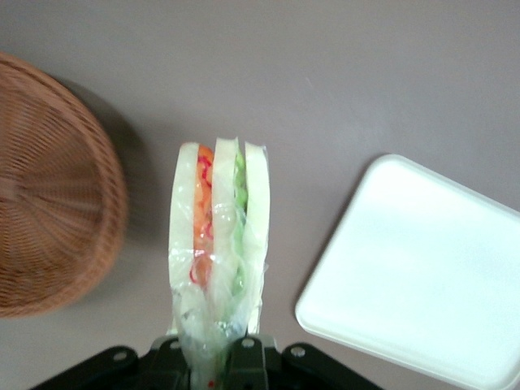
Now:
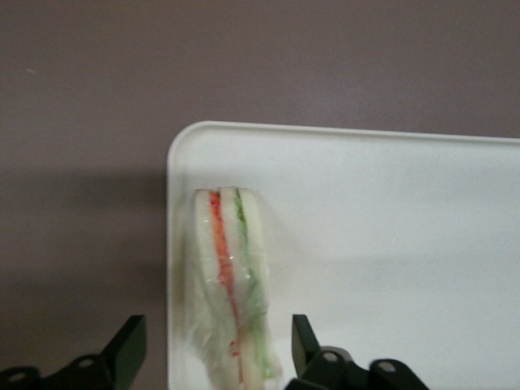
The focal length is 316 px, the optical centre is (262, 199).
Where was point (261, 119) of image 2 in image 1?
[428, 164]
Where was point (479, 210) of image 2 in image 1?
out of view
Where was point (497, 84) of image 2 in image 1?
out of view
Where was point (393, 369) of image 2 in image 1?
on the gripper
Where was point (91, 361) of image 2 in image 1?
on the gripper
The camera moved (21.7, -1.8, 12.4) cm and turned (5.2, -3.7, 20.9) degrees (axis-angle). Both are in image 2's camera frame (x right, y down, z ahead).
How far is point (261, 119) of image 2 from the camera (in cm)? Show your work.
Match in image 1: (428, 164)
Lens distortion: small
With the camera's turn undone = (428, 164) rotated by (-5.2, 3.7, -20.9) degrees = (433, 130)
Parallax in x = 433 - 261 = 172 px
Pixels from centre = 433 - 262 = 171 px
Depth = (focal length × move right - pixels from centre × move ahead) / parallax = (316 × 21.7 - 171 × 12.4) / 172 = (6857.2 - 2120.4) / 172 = 4736.8 / 172 = 27.5 cm
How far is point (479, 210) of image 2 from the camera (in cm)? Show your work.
Match in image 1: out of view, so can't triangulate
Depth by eye ≈ 29.5 cm
